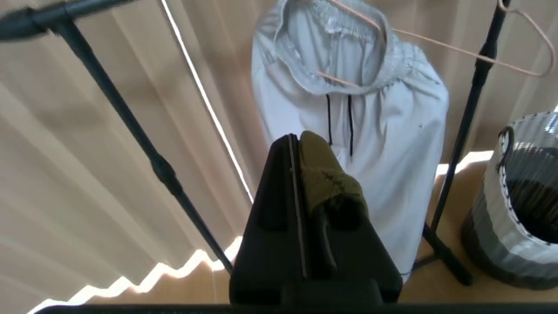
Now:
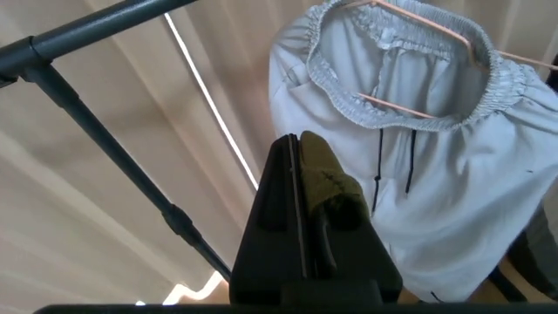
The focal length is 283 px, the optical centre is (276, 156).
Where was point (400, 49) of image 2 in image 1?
[341, 33]
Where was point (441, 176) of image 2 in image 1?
[373, 140]
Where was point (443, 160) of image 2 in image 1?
[372, 124]
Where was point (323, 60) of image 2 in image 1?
[289, 42]
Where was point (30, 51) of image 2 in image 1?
[62, 10]
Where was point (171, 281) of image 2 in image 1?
[153, 258]
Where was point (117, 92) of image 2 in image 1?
[117, 65]
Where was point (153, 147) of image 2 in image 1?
[145, 119]
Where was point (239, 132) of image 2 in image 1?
[222, 111]
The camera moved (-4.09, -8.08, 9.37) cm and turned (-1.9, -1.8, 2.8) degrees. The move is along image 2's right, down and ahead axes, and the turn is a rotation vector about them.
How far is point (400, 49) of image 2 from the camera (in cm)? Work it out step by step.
Same point in image 1: (341, 33)
Lens distortion: small
Corrected for the turn = (341, 33) rotated by (1.9, 1.8, -2.8) degrees = (345, 17)
Parallax in x = 345 - 400 = -55 px
Pixels from centre = 345 - 276 = 69 px
Depth = (focal length * move right - pixels from centre * move ahead) / parallax = (283 * (-4.09) - 69 * 9.37) / (-55) = (-1157.47 - 646.53) / (-55) = -1804 / (-55) = 32.8 cm
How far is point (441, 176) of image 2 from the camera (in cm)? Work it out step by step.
Same point in image 1: (373, 140)
Lens distortion: small
Corrected for the turn = (373, 140) rotated by (1.9, 1.8, -2.8) degrees = (382, 125)
Parallax in x = 382 - 441 = -59 px
Pixels from centre = 382 - 276 = 106 px
Depth = (focal length * move right - pixels from centre * move ahead) / parallax = (283 * (-4.09) - 106 * 9.37) / (-59) = (-1157.47 - 993.22) / (-59) = -2150.69 / (-59) = 36.5 cm
